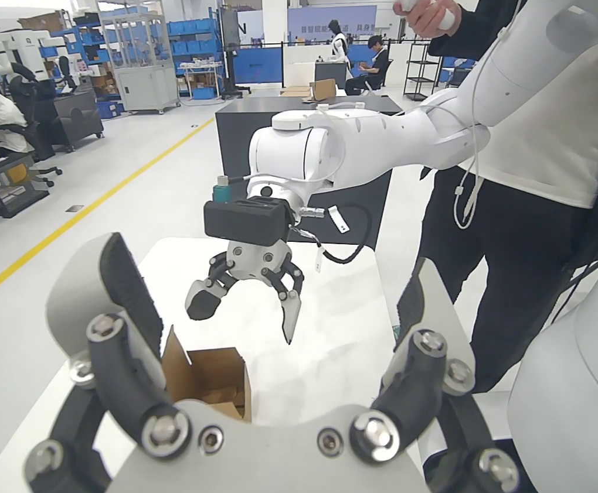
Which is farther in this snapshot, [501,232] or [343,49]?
[343,49]

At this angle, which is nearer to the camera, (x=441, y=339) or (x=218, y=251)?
(x=441, y=339)

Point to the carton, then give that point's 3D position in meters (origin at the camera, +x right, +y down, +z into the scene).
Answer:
[211,381], at (-0.134, 0.210, 0.420)

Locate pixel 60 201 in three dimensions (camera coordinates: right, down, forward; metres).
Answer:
(-2.152, -0.412, 2.263)

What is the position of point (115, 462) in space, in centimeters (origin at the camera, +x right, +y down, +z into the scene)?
(-25.3, 30.2, 34.8)

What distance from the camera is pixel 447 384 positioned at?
0.267 feet

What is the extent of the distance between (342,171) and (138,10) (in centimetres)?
635.0

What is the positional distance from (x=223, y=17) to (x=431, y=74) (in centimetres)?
426.8

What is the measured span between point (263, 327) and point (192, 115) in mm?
5299

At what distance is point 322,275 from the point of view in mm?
659

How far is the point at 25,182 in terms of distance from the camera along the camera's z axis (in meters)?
2.181

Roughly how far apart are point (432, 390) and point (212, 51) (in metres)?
6.983

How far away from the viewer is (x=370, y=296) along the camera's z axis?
1.999 ft

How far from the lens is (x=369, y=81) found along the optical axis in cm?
433.4

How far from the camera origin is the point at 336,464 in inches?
2.13

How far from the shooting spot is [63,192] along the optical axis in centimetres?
239.4

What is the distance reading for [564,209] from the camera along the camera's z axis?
0.567 meters

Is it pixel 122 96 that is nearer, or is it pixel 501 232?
pixel 501 232
